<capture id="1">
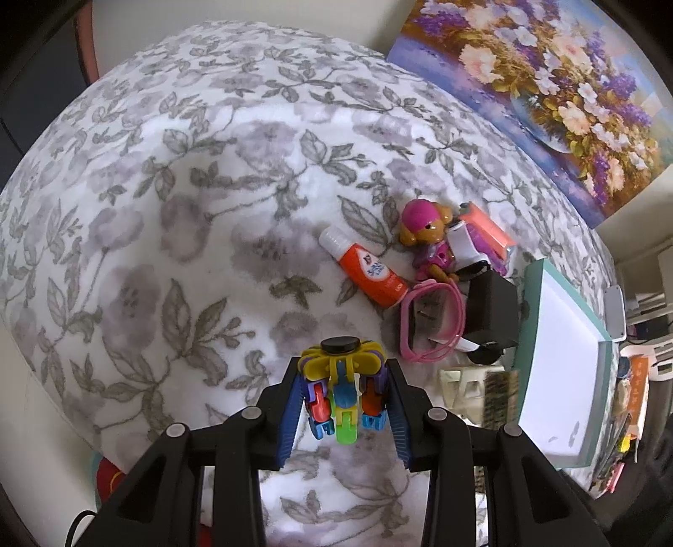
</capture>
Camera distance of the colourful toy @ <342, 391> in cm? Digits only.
9.3
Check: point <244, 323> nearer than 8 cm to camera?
no
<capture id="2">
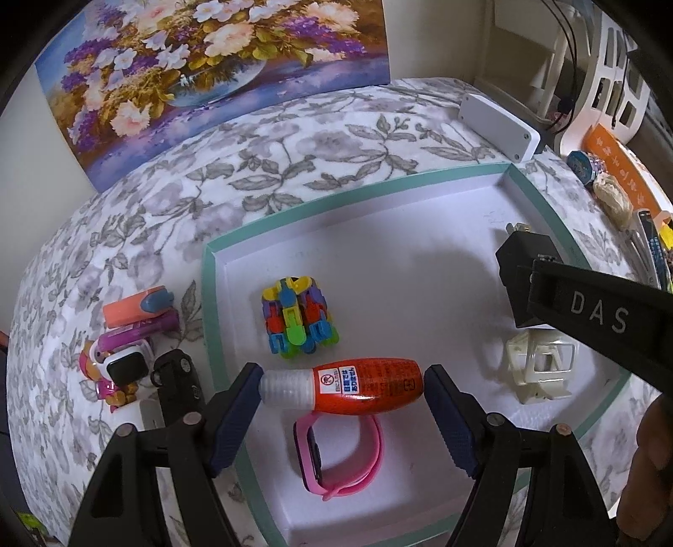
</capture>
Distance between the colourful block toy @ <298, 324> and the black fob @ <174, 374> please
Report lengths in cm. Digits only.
9.6
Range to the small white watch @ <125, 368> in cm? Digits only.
14.5
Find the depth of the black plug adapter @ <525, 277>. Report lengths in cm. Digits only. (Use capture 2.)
10.6
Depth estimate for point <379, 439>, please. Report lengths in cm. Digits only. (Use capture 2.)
13.1
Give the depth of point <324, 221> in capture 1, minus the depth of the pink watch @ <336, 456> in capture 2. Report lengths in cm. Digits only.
6.7
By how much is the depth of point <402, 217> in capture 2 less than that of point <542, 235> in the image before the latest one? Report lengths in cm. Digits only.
8.8
